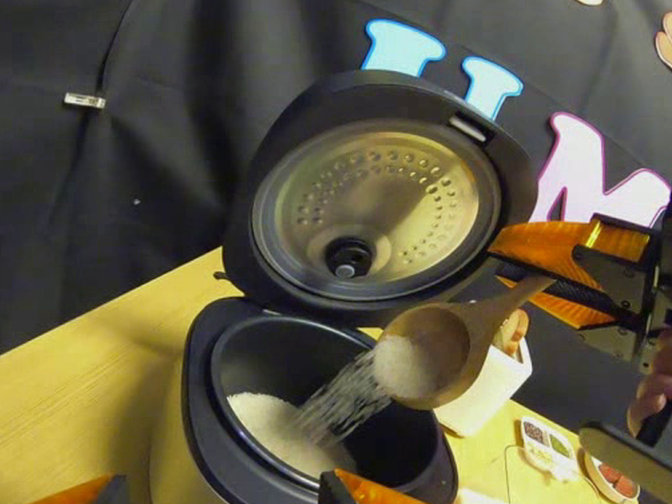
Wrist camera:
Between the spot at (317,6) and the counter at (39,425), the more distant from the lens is the spot at (317,6).
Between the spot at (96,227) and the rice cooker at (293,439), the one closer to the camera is the rice cooker at (293,439).
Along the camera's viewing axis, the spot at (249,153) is 833 millimetres out.
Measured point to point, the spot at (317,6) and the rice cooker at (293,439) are 897 millimetres apart.
